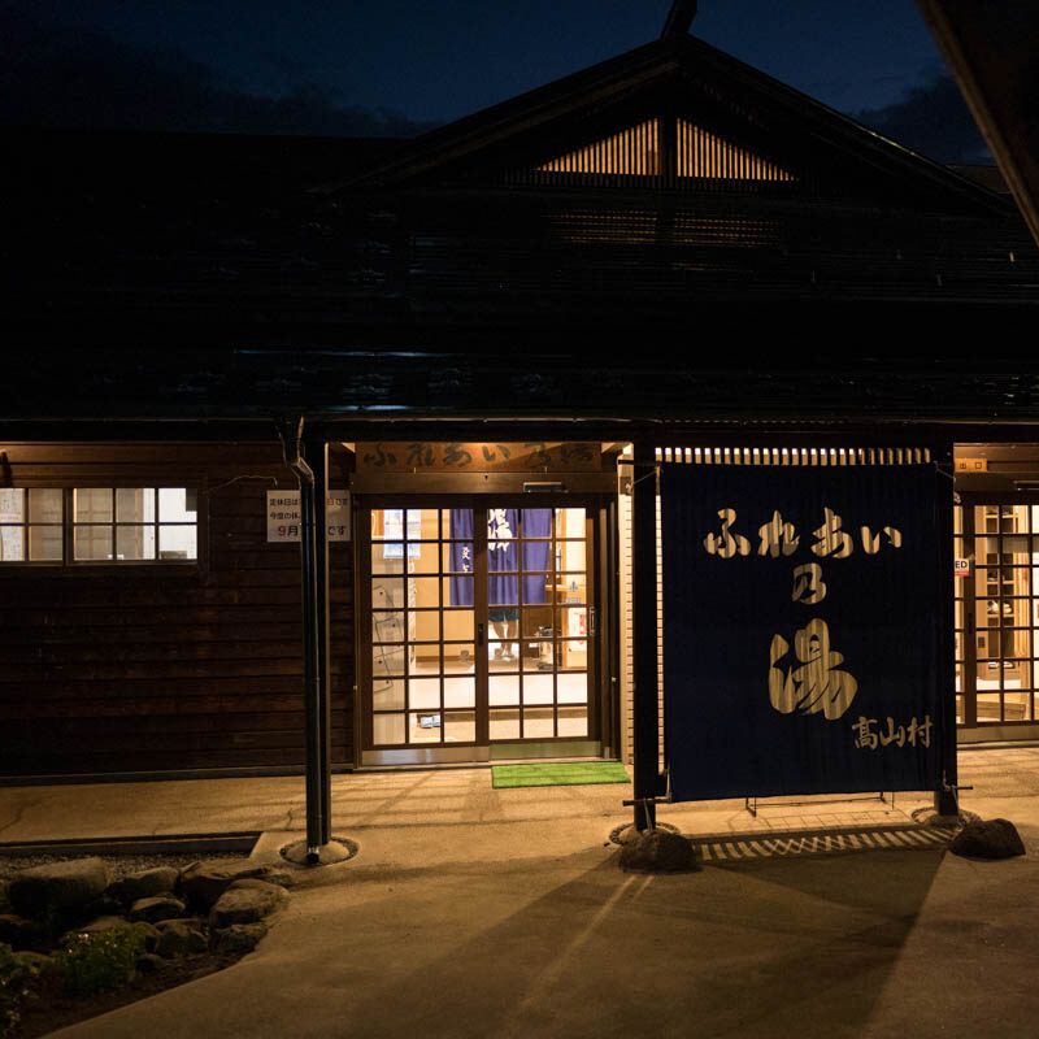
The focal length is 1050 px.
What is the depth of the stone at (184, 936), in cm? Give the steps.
Edge pixels: (155, 938), (208, 938)
True size ≈ 29.2 cm
Size in pixels = 208 - 155 = 53 px
Distance from the camera = focal length × true size / size in pixels = 1050 × 29.2 / 53 = 578.5 cm
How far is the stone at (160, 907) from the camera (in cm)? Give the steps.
Edge pixels: (128, 914), (184, 905)
True size ≈ 34.1 cm
Size in pixels = √((184 - 128)² + (914 - 905)²) = 57 px
Distance from the camera = focal length × true size / size in pixels = 1050 × 34.1 / 57 = 628.2 cm
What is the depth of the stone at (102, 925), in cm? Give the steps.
Edge pixels: (77, 931), (127, 921)
True size ≈ 28.7 cm
Size in pixels = √((127 - 77)² + (931 - 921)²) = 51 px
Distance from the camera = focal length × true size / size in pixels = 1050 × 28.7 / 51 = 590.9 cm
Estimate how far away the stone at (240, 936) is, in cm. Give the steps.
Edge pixels: (212, 938), (268, 931)
True size ≈ 31.0 cm
Size in pixels = √((268 - 212)² + (938 - 931)²) = 56 px
Distance from the camera = focal length × true size / size in pixels = 1050 × 31.0 / 56 = 581.2 cm
